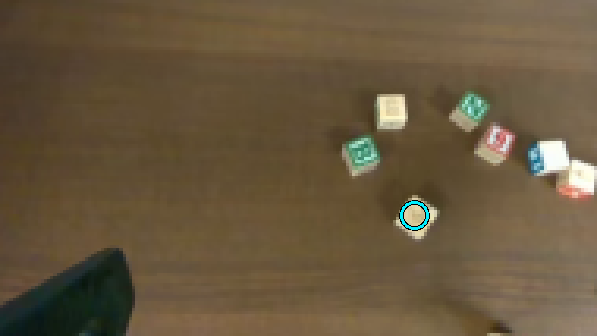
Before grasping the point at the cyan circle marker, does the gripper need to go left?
no
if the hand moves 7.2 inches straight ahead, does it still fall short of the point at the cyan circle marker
yes
